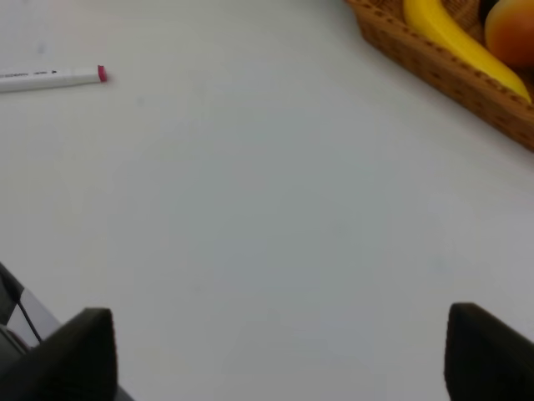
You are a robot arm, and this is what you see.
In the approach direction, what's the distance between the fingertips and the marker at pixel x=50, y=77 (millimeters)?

384 mm

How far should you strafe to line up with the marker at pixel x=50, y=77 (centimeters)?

20.4 cm left

